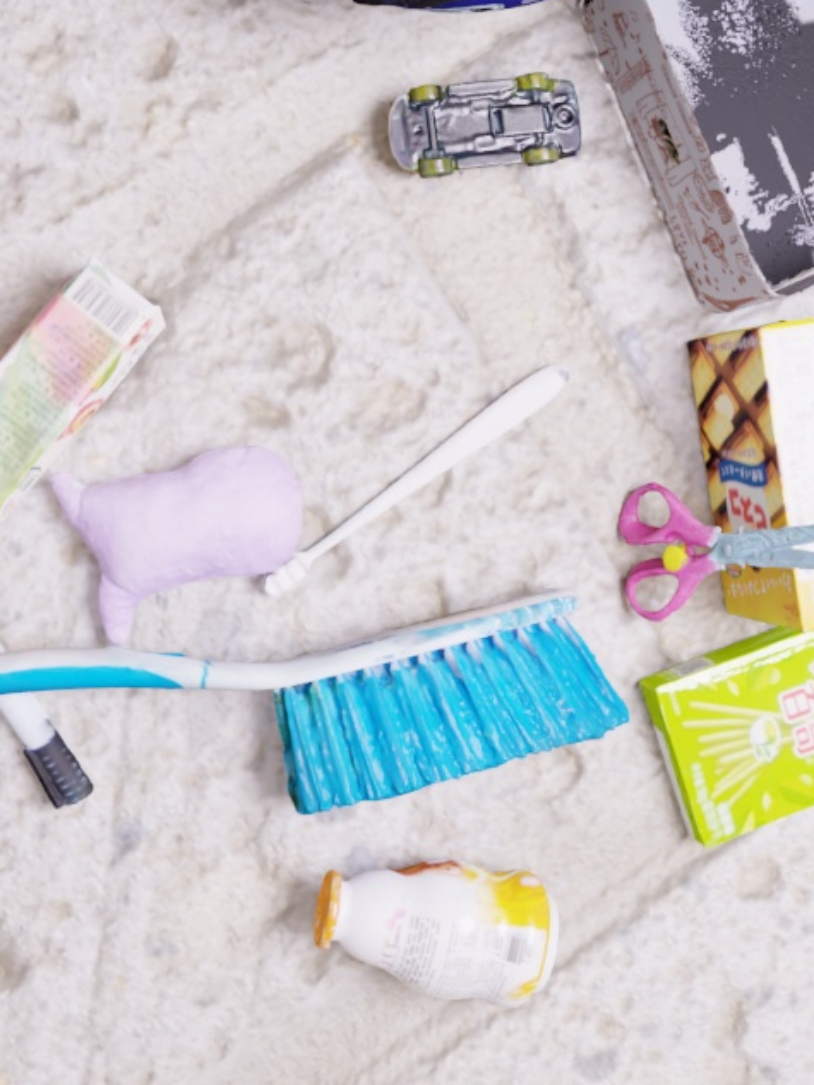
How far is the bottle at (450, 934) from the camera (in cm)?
72.5
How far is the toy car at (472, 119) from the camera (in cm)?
73.4
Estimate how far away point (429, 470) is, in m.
0.73
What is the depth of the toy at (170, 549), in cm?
71.2
